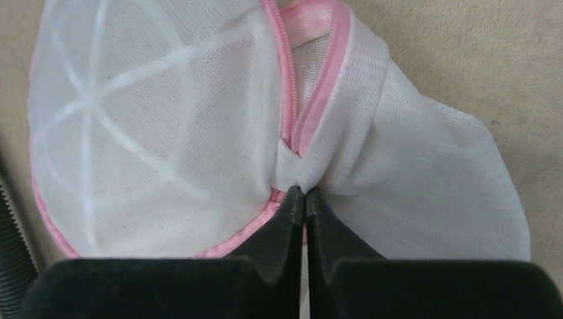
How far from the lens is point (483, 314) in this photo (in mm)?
30

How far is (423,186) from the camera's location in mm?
129

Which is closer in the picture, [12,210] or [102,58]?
[102,58]

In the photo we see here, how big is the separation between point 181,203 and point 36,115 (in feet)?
0.261

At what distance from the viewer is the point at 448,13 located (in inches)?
4.84

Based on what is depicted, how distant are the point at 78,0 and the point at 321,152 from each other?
110 mm

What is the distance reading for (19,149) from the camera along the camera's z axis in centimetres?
24.1

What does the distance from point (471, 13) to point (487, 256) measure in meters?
0.088

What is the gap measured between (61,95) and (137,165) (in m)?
0.045

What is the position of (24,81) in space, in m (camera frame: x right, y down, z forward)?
(-0.148, -0.045, 0.222)

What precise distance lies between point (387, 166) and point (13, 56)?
0.219 metres

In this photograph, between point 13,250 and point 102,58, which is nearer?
point 102,58

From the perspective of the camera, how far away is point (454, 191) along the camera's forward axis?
0.126m

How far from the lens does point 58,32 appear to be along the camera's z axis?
15.2cm

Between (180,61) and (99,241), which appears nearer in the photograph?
(180,61)

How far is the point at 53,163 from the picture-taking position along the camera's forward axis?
0.534 ft

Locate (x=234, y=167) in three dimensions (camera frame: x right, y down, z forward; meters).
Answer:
(-0.017, 0.003, 0.141)

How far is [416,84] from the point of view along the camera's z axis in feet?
0.437

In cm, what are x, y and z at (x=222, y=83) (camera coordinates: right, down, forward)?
(-2.0, -2.7, 13.1)

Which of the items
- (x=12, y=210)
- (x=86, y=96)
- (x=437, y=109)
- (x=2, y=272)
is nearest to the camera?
(x=437, y=109)

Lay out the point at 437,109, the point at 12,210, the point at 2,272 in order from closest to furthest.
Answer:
1. the point at 437,109
2. the point at 2,272
3. the point at 12,210

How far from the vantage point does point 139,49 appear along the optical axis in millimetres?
134

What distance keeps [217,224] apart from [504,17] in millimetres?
128
